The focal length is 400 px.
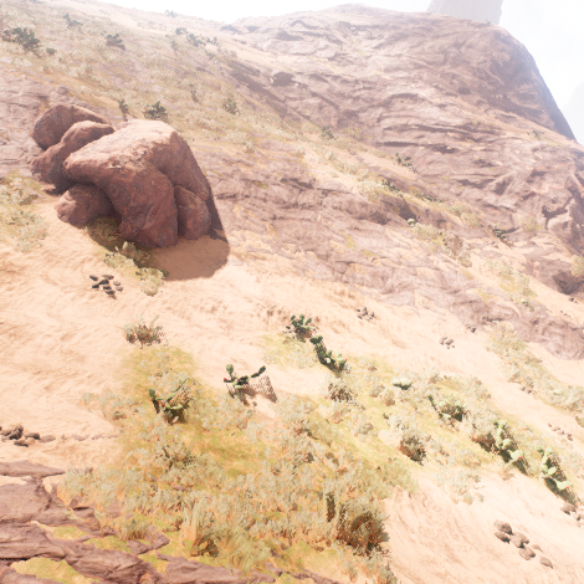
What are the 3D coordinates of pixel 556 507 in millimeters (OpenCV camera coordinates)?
(4492, 3624, 6904)

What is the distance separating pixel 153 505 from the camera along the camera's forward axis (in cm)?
384

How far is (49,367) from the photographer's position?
636cm

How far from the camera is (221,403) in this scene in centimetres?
663

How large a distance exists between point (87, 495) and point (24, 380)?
9.15ft

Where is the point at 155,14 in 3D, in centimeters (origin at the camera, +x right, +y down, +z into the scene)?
(-1056, -2163, 2955)

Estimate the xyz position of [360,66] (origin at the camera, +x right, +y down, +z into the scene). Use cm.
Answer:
(552, -1805, 2997)

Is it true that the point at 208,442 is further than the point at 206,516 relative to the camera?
Yes

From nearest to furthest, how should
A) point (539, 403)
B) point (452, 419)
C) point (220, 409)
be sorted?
point (220, 409)
point (452, 419)
point (539, 403)

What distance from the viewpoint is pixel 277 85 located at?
24639 mm

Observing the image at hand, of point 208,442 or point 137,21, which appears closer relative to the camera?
point 208,442

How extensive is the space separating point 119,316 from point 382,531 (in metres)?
6.06

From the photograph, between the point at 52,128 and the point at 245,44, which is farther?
the point at 245,44

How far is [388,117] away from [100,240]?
2203cm

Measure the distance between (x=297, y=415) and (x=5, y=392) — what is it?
4.06 meters

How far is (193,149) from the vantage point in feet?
46.4

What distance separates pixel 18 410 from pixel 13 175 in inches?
320

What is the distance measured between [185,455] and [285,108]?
895 inches

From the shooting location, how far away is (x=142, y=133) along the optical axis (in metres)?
11.0

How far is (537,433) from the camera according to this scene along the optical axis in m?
9.09

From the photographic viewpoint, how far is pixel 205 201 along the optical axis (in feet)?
41.5

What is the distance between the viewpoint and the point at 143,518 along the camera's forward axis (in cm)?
375

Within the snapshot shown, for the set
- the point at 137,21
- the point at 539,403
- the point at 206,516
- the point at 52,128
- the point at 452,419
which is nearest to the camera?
the point at 206,516
